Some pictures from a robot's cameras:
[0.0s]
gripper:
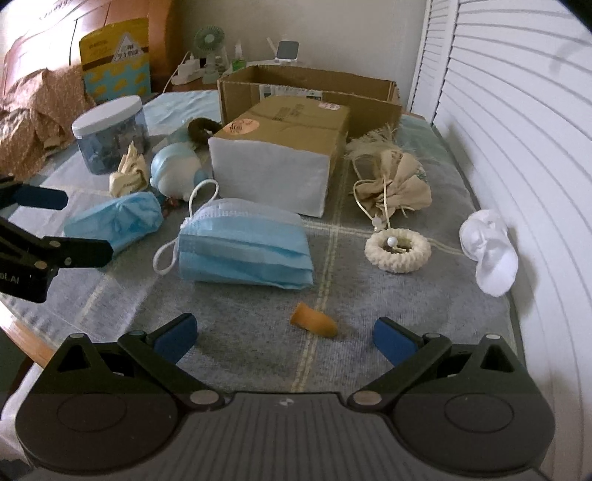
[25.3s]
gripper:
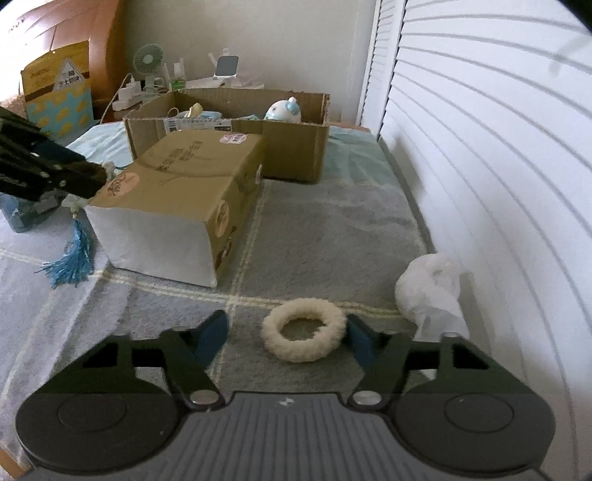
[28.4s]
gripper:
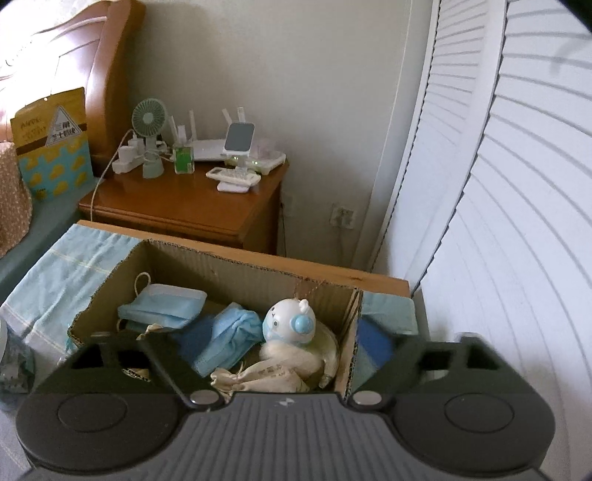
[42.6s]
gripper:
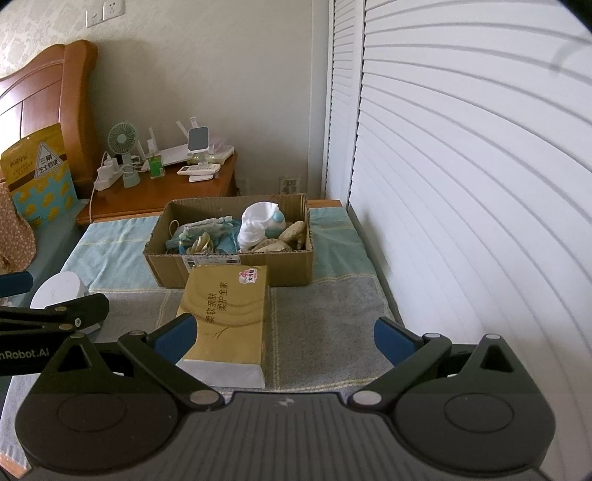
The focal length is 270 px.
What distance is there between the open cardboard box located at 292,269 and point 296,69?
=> Approximately 793 millimeters
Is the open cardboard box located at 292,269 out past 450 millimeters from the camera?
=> No
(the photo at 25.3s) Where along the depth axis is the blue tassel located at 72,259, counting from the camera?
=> Approximately 185 millimeters
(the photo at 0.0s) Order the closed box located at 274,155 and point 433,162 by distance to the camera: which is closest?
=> The closed box located at 274,155
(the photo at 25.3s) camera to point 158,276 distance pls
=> Approximately 180 millimeters
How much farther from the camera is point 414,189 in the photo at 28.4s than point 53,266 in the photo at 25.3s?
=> 395 millimeters
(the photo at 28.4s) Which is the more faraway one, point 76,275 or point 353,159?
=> Point 353,159
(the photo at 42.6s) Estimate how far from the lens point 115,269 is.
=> Approximately 404 millimeters
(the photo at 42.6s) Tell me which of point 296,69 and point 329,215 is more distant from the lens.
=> Point 296,69
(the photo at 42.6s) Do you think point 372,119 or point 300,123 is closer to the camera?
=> Point 372,119
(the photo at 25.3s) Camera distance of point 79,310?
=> Approximately 155 millimeters
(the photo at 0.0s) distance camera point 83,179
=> Approximately 271 millimeters
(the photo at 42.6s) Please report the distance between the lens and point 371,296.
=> Approximately 352 millimeters
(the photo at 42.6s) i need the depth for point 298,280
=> Approximately 364 millimeters
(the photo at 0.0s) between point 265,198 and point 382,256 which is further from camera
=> Point 265,198
